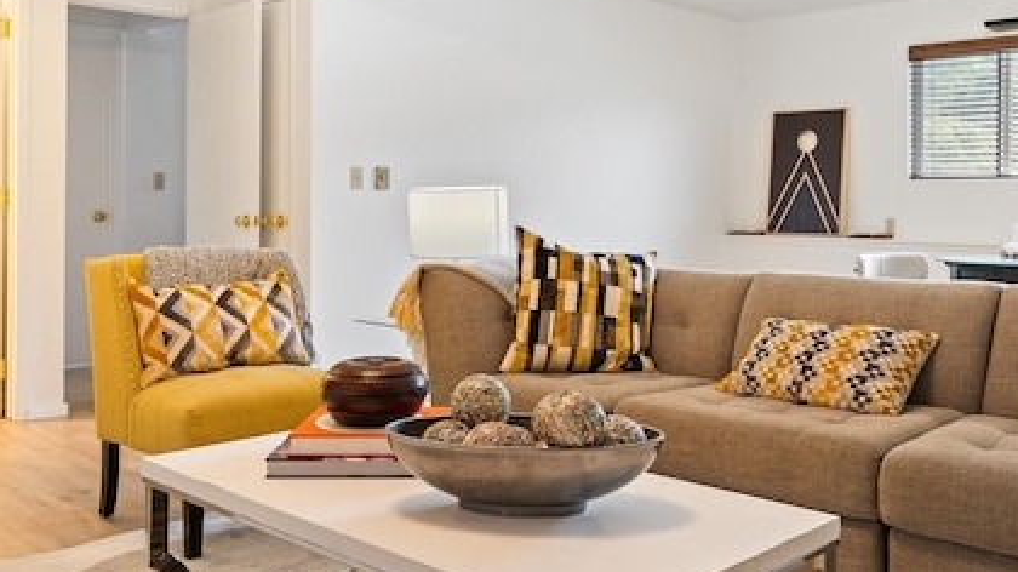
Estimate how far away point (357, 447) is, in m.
1.892
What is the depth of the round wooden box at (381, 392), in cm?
203.3
